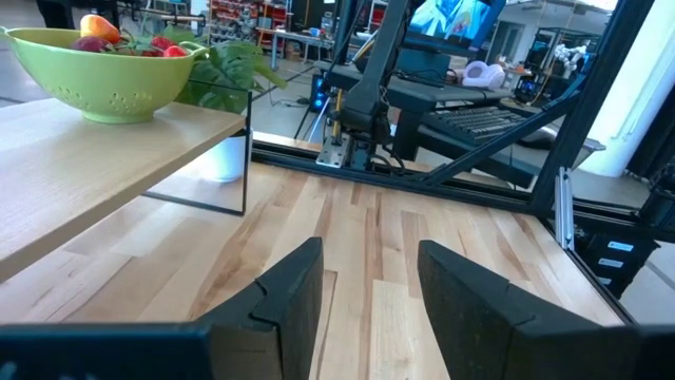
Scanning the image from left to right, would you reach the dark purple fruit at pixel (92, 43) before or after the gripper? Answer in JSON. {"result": "before"}
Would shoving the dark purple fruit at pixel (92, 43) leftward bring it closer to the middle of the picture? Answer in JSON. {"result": "no"}
